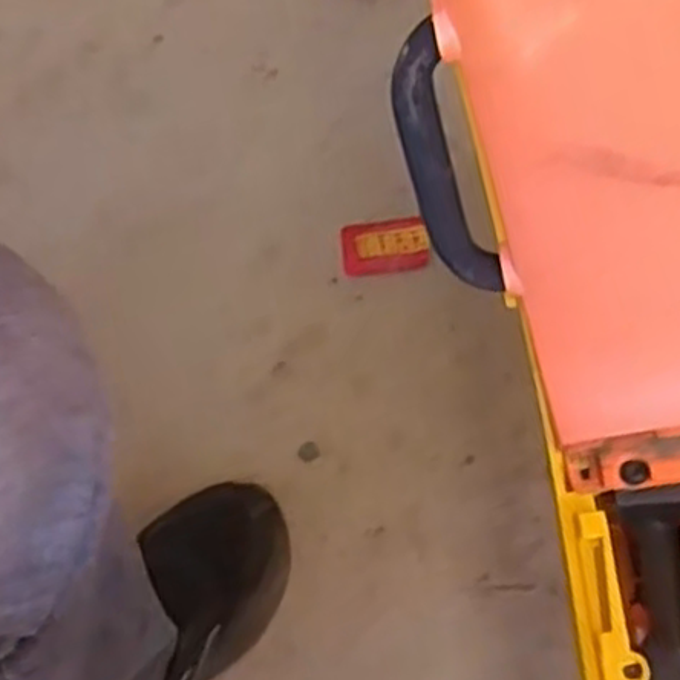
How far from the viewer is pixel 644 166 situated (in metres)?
0.391

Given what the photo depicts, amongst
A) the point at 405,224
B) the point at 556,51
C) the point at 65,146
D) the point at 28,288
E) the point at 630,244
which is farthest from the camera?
the point at 65,146

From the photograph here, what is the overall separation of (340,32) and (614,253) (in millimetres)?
538

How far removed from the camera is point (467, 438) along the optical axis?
0.758 metres

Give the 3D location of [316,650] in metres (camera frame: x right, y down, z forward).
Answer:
(-0.016, 0.212, 0.703)

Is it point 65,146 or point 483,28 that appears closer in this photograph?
point 483,28

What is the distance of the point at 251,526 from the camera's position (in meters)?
0.692

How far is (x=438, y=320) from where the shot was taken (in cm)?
78.7

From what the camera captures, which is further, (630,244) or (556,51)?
(630,244)

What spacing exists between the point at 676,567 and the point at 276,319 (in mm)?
404

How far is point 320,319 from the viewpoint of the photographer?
2.654ft

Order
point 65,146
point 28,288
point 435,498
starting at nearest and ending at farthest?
point 28,288 → point 435,498 → point 65,146

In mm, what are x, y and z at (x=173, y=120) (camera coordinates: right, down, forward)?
(-147, -194, 914)

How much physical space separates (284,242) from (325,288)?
5.3 centimetres

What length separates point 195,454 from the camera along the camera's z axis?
2.494 feet

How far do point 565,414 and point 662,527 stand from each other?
0.074m

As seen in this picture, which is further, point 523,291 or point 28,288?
point 523,291

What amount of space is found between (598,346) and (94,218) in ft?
1.736

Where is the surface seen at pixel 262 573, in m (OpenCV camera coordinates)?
(-0.051, 0.155, 0.681)

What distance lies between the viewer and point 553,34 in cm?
36.2

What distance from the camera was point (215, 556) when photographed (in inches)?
26.52

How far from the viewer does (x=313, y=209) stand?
84.6 cm

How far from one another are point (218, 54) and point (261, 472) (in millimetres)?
400
